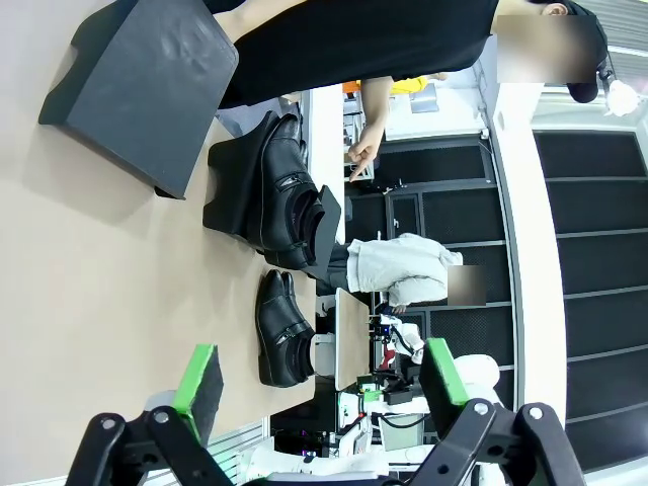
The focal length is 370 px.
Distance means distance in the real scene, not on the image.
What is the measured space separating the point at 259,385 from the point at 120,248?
0.484 metres

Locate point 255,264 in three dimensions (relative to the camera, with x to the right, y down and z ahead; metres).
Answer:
(-0.151, 0.037, 0.813)

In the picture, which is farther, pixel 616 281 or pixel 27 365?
pixel 616 281

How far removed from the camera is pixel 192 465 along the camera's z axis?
0.085m

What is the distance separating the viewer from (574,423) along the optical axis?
352.0 centimetres

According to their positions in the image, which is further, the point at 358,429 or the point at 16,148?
the point at 358,429

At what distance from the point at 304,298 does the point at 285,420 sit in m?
1.249

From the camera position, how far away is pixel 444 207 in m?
5.288

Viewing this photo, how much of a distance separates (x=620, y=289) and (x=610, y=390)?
4.393 ft

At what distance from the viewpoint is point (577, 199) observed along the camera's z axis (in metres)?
4.194

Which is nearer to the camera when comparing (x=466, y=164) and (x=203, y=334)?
(x=203, y=334)

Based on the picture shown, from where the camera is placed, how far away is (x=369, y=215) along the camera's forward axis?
5.697 meters

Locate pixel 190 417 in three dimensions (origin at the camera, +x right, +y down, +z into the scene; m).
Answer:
(-0.044, 0.057, 0.109)

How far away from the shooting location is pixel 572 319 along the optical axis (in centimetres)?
389.0

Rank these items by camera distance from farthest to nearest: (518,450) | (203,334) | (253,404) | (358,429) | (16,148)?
(358,429) > (253,404) > (203,334) > (16,148) > (518,450)

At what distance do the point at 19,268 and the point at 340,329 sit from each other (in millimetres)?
1936

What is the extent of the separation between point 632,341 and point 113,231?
214.40 inches

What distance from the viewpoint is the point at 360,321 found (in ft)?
9.083

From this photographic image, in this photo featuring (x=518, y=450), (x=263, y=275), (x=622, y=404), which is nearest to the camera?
(x=518, y=450)

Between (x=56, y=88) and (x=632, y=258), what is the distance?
5633 millimetres

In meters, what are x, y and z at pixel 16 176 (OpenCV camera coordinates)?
(-0.301, -0.070, 0.265)

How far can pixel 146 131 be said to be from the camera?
379mm

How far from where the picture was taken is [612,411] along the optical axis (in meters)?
3.357
